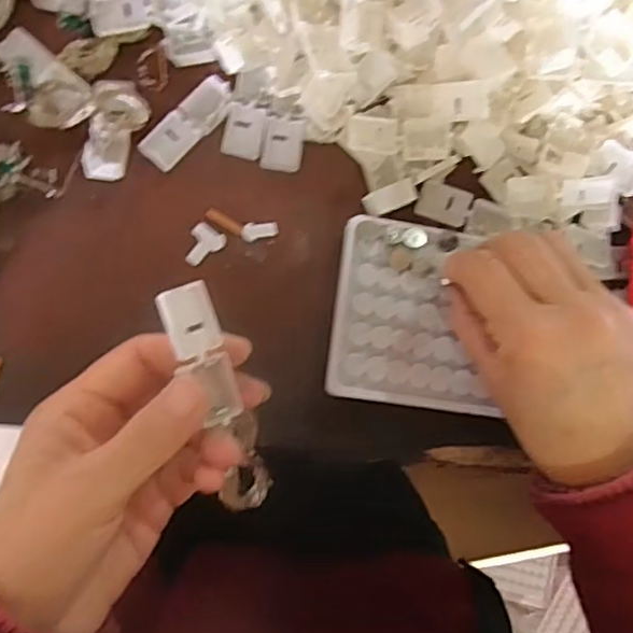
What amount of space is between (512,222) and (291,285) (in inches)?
5.02

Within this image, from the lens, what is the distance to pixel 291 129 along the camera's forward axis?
0.356m

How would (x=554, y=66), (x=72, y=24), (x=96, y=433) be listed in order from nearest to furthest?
(x=96, y=433) < (x=554, y=66) < (x=72, y=24)

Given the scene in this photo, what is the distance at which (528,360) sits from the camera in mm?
267

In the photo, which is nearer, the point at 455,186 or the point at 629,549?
the point at 629,549

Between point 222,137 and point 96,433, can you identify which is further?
point 222,137

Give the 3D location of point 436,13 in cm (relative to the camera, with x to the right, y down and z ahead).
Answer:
(5.9, -15.0, 32.1)

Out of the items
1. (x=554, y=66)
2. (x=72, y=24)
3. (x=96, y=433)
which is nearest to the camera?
(x=96, y=433)

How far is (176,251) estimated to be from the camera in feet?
1.132

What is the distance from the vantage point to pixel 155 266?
13.55 inches

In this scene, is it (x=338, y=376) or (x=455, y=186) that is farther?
(x=455, y=186)

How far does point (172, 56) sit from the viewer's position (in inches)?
13.99

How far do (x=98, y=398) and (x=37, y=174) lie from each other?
0.458ft

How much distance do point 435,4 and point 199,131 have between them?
136 mm

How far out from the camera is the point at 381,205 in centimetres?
35.3

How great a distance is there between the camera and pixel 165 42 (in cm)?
35.2

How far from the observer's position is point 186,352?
0.254m

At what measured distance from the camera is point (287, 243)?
0.353 meters

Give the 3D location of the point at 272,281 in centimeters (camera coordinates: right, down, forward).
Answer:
(-2.3, -1.9, 34.9)

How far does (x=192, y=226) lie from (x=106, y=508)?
16.2 centimetres

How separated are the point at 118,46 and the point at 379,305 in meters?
0.195

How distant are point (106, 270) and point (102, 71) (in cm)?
10.7

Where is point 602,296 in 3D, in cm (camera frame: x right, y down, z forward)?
(12.4, -0.9, 27.7)
